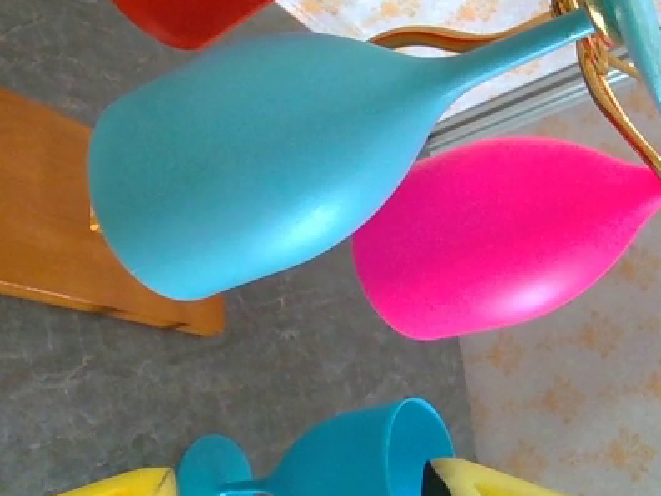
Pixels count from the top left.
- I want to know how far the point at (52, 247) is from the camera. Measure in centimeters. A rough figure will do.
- 38 cm
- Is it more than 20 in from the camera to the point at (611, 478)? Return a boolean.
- true
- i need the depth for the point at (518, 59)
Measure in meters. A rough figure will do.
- 0.18 m
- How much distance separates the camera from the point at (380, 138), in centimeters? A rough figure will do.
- 19 cm
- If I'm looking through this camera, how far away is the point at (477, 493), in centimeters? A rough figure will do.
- 8 cm
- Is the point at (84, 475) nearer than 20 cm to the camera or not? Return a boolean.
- false
